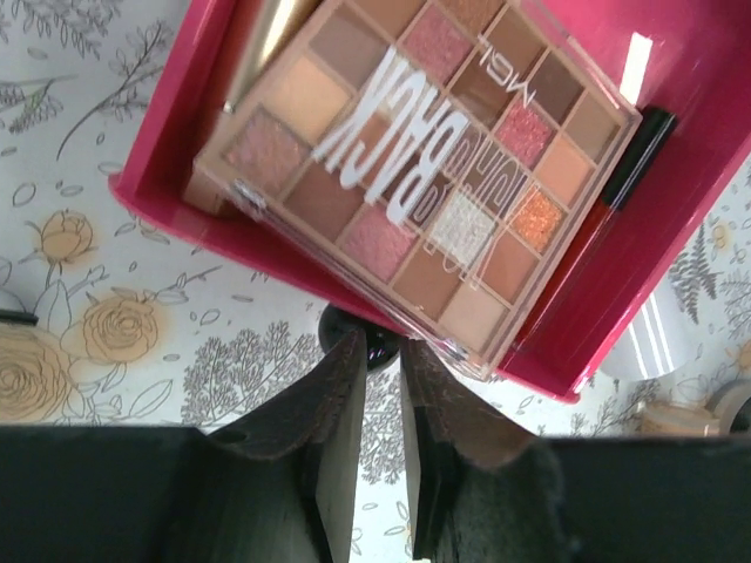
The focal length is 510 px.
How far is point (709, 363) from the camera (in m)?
0.305
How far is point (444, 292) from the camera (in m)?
0.149
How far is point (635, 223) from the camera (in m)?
0.188
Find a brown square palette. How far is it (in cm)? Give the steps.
Location: (418, 143)
Edges: (294, 40), (569, 239)
Size in pixels = √((569 − 294)² + (239 − 40)²) = 339 px
Physical size ≈ 10.3 cm
Distance from the camera = focal length × physical size ÷ size in pixels = 510 × 10.3 ÷ 339 = 15.5 cm
